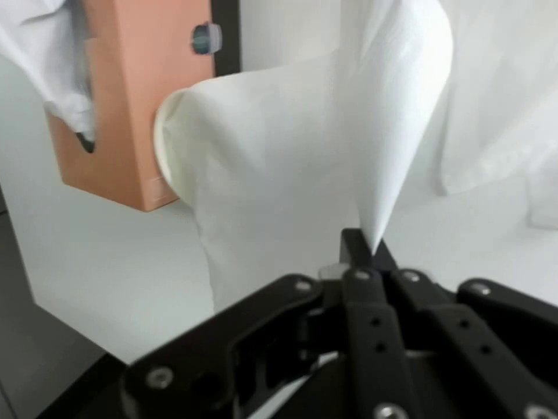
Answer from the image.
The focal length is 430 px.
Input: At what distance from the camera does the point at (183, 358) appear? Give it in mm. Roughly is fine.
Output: 92 millimetres
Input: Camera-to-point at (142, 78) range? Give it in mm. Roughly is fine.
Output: 302 millimetres
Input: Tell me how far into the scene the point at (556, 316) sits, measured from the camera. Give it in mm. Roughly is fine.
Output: 107 millimetres
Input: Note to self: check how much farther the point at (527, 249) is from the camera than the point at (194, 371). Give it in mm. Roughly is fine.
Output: 210 millimetres
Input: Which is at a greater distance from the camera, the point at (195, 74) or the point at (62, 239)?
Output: the point at (62, 239)
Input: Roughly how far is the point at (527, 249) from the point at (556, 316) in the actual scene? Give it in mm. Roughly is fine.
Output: 218 millimetres
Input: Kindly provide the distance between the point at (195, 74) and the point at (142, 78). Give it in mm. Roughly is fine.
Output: 51 millimetres
